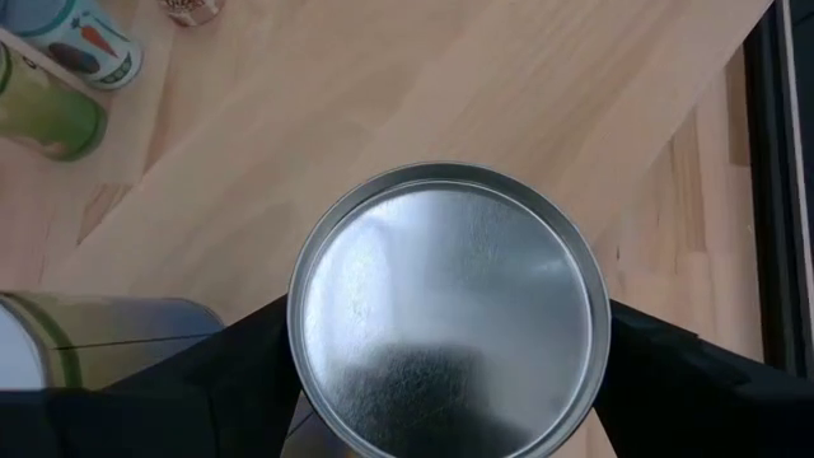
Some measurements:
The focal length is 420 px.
[request] To push the green-labelled can at (x=52, y=118) away from the gripper, which side of it should your hand go on, right or left, as seen from the camera?
[reply] right
[request] If a pan meant to centre the silvery-topped can at (x=66, y=27) went the right way but far too far, which edge of the view would the silvery-topped can at (x=66, y=27) drift toward, right or left?
[reply] right
